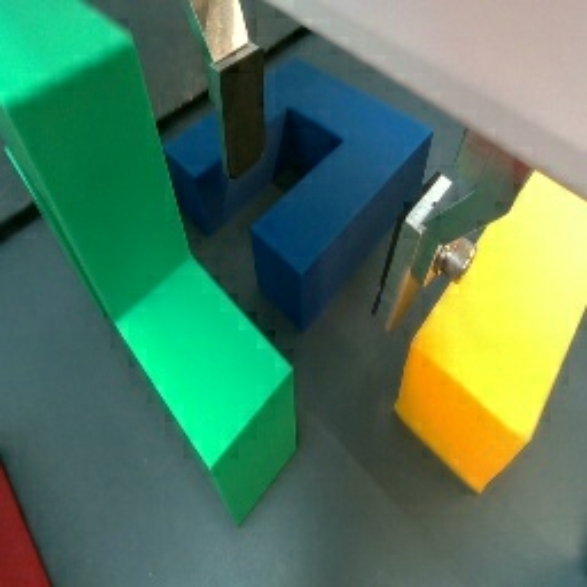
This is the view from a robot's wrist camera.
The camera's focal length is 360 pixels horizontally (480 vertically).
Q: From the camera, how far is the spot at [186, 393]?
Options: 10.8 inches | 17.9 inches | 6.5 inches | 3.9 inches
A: 3.9 inches
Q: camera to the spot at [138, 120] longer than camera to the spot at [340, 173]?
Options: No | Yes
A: No
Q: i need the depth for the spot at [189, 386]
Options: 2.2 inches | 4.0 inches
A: 4.0 inches
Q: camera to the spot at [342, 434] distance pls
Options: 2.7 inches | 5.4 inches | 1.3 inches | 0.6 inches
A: 5.4 inches
